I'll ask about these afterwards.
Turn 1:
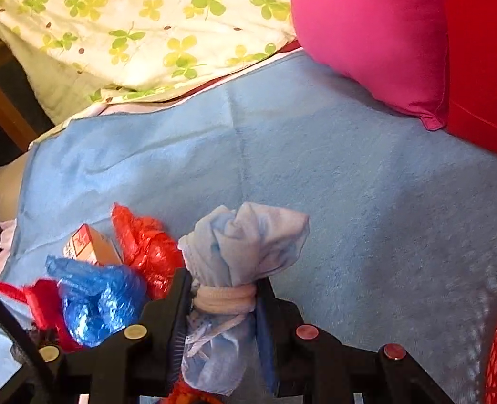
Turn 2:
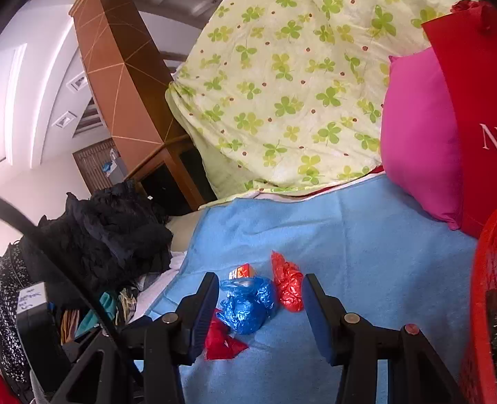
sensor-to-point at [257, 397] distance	181mm
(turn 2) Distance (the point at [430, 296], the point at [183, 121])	1215mm
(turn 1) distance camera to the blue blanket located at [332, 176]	273mm
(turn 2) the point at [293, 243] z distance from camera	474mm
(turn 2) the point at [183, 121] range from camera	1077mm
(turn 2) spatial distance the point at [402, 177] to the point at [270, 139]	628mm
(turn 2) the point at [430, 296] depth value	179mm
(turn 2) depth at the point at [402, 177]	382mm
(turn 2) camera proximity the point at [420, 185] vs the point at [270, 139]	The point at [420, 185]
